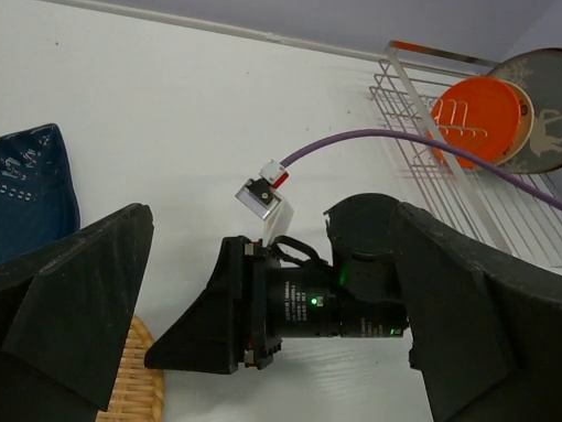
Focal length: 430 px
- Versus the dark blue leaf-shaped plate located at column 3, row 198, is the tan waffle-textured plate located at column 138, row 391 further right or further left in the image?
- Right
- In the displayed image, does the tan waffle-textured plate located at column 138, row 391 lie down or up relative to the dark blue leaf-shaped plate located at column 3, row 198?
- Down
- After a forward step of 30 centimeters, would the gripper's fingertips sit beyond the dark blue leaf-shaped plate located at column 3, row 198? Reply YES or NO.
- YES
